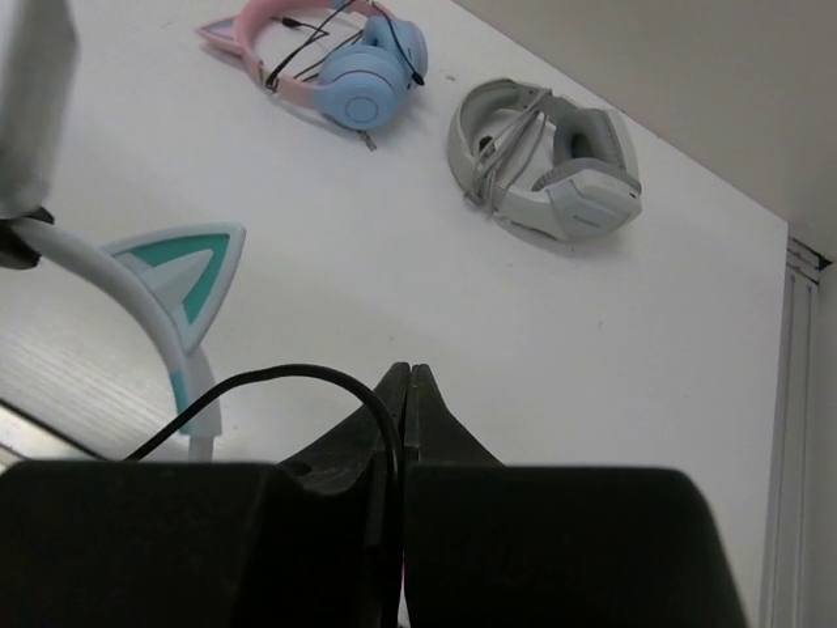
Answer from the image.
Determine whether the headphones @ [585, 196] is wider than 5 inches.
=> yep
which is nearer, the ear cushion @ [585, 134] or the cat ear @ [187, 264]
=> cat ear
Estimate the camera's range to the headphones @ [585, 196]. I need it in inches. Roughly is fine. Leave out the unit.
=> 20
